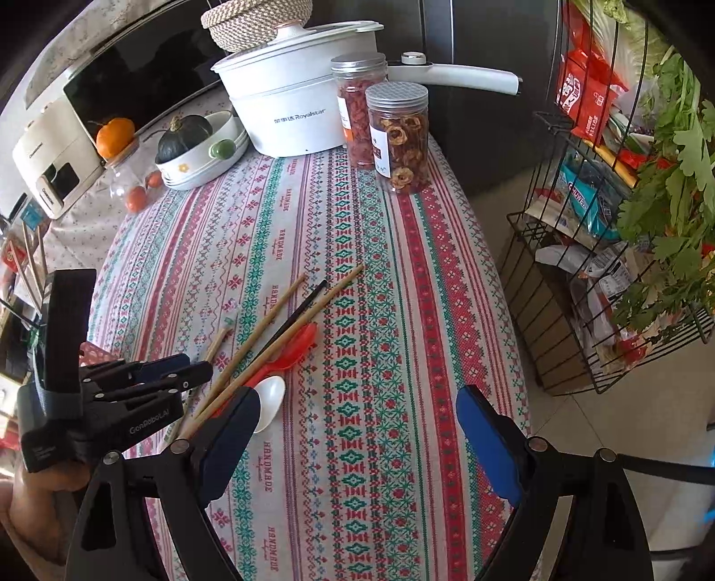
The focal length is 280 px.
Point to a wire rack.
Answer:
(603, 267)

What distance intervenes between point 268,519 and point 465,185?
72.7 cm

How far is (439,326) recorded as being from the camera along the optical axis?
0.210m

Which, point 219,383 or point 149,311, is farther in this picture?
point 149,311

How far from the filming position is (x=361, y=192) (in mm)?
291

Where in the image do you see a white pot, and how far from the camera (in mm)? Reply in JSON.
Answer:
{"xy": [286, 103], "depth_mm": 246}

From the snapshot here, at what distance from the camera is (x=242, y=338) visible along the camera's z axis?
23.1 cm

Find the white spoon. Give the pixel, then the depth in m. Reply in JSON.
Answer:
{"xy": [270, 397], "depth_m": 0.190}

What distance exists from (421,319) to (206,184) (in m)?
0.387

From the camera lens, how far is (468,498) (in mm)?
146

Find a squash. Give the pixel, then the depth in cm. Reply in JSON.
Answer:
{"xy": [181, 138], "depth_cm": 28.5}

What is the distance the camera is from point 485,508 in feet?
0.457

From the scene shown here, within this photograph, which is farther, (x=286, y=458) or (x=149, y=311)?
(x=149, y=311)

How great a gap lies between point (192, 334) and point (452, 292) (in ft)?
0.818

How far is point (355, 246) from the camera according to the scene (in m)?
0.259

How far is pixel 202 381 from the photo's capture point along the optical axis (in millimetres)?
197

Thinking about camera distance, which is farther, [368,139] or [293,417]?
[368,139]

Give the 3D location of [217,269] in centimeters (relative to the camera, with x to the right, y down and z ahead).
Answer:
(-15.7, -5.0, 27.3)

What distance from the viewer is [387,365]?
0.204 meters

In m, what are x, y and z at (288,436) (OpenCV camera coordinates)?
(-0.053, 0.092, 0.189)

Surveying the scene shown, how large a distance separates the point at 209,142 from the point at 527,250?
49.4 cm
